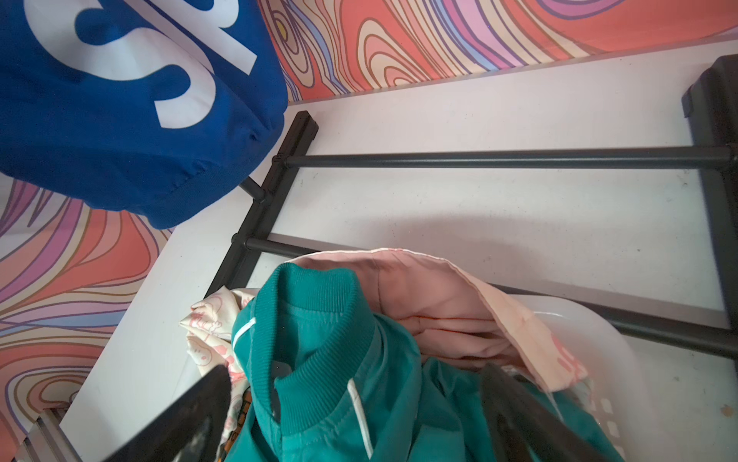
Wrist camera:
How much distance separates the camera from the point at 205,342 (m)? 0.257 meters, roughly.
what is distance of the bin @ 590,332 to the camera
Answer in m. Somewhere near 0.157 meters.
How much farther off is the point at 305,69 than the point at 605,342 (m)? 0.423 meters behind.
